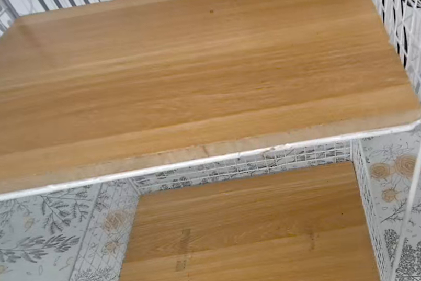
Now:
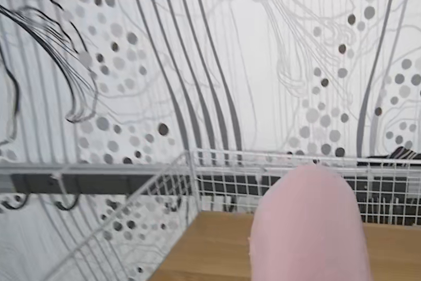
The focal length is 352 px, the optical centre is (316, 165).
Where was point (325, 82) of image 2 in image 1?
out of view
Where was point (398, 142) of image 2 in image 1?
out of view
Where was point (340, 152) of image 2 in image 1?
out of view
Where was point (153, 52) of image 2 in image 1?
out of view
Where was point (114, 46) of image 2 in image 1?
out of view
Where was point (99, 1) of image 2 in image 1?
out of view
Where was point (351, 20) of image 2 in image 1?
out of view
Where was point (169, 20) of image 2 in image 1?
out of view
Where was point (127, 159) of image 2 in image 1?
out of view
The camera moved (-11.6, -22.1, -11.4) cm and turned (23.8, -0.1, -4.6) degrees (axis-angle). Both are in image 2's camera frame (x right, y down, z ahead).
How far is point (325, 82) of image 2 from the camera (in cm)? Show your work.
Same point in image 1: out of view, so can't triangulate
Depth by eye ≈ 43.5 cm
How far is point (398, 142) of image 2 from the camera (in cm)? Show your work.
Same point in image 1: out of view, so can't triangulate
Depth by eye ≈ 46.3 cm
